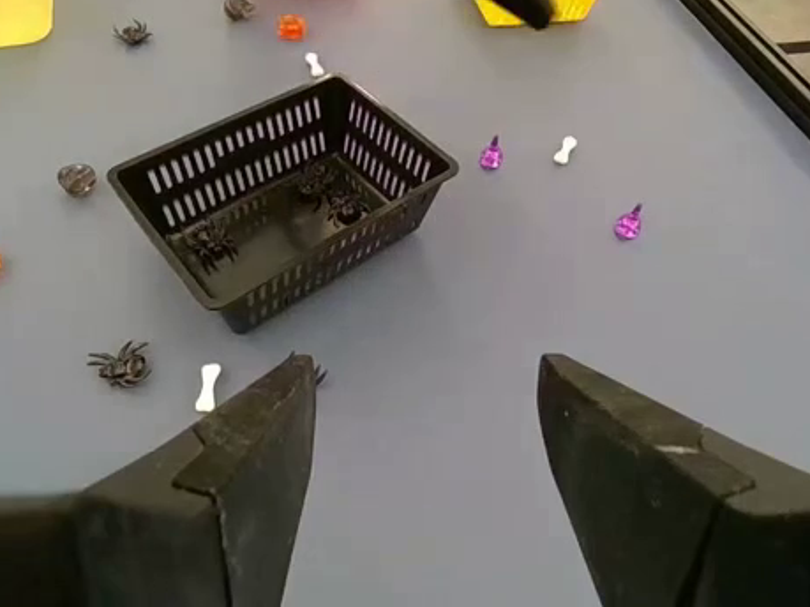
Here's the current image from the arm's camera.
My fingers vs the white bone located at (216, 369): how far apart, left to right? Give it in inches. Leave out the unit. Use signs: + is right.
-3.6
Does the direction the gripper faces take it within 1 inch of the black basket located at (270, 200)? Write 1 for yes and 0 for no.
0
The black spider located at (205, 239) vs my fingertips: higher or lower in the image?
higher
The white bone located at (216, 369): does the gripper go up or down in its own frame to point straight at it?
down
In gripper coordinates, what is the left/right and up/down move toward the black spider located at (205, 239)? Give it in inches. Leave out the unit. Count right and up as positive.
-4.3, -1.5
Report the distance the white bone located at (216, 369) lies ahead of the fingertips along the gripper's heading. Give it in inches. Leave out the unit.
6.4
